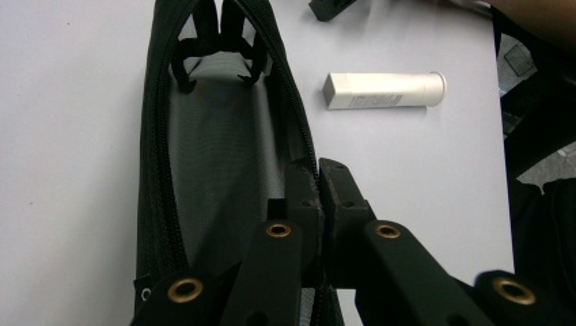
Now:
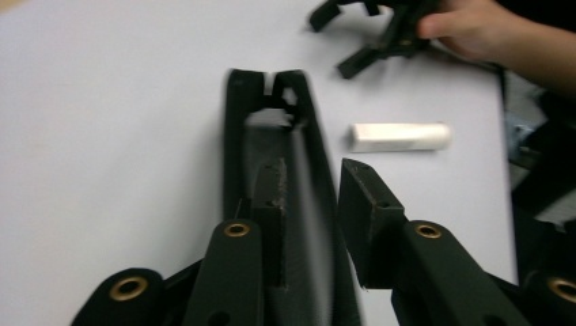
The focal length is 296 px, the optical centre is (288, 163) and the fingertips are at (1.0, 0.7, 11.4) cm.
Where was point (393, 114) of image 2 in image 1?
[378, 63]
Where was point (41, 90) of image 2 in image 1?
out of view
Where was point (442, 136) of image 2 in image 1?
[435, 90]
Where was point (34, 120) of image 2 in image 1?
out of view
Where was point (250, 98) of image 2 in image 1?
[199, 36]
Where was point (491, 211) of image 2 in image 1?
[487, 177]
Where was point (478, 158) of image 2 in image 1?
[474, 116]
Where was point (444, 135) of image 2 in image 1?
[438, 88]
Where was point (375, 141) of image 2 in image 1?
[357, 96]
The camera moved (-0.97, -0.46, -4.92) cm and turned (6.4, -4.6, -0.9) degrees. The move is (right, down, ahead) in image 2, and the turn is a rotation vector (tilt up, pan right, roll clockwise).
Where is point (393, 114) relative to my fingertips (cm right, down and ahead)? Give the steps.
Same point in image 1: (378, 63)
Lens distortion: small
Corrected for the turn = (378, 63) rotated by (-6.4, 4.6, 0.9) degrees = (403, 98)
Disparity in y = 98 - 114 = -16 px
Pixels from centre = 98 - 163 = -65 px
Depth = (focal length · move down - pixels from centre · move ahead) / disparity = (296 · (-0.46) - (-65) · (-4.92)) / (-16) = (-136.16 - 319.8) / (-16) = -455.96 / (-16) = 28.5 cm
Right of the camera = (x - centre x) · depth / focal length = (393 - 288) · 28.5 / 296 = 10.1 cm
Down from the camera = (y - centre y) · depth / focal length = (114 - 163) · 28.5 / 296 = -4.7 cm
Offset = (right, down, depth) - fingertips = (10.1, -4.7, 28.5) - (1.0, 0.7, 11.4) = (9.1, -5.4, 17.1) cm
If I closed now, would that point be between the fingertips? no
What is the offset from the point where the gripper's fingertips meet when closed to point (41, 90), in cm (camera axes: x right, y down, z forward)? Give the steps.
Same point in image 1: out of view, so can't triangulate
Depth ≈ 24.8 cm
Right of the camera ≈ -20.9 cm
Down from the camera ≈ -6.2 cm
Offset = (right, down, depth) - fingertips = (-20.9, -6.2, 24.8) - (1.0, 0.7, 11.4) = (-21.9, -6.9, 13.4) cm
If I closed now, would that point be between the fingertips? no
